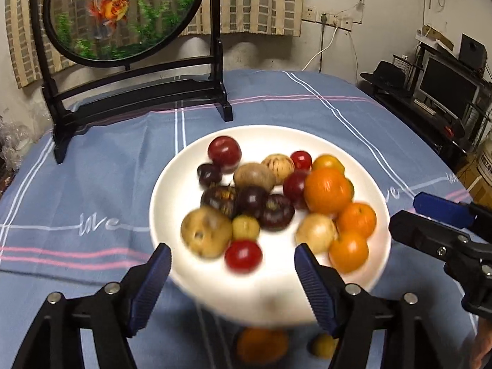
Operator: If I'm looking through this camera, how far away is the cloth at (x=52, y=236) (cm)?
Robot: 19.8 cm
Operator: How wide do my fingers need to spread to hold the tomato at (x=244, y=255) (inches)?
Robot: 1.2 in
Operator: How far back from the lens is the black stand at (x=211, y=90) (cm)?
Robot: 39.8 cm
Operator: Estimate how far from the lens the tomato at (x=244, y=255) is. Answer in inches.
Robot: 6.6 in
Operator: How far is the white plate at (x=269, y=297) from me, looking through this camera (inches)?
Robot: 6.5 in
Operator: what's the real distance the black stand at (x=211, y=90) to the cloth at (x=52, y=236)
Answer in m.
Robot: 0.373 m
